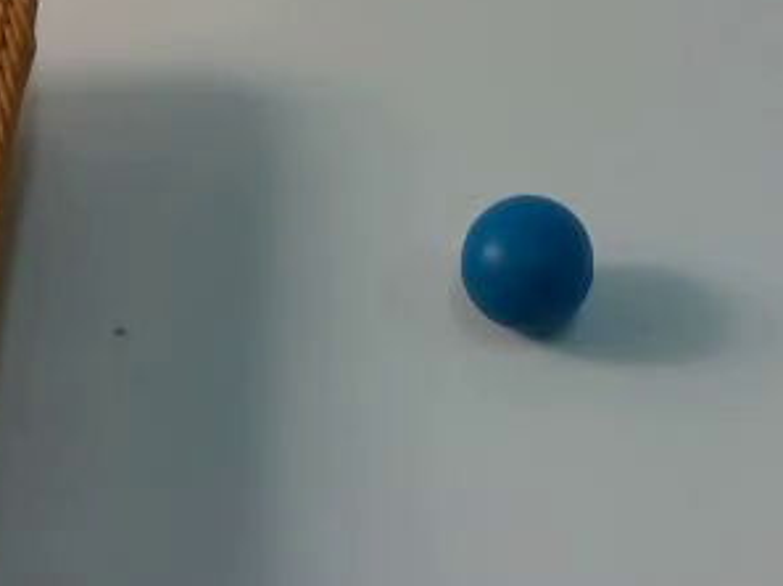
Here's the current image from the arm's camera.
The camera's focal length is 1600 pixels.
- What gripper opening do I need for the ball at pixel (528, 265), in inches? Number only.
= 1.7
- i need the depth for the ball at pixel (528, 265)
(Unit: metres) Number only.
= 0.497
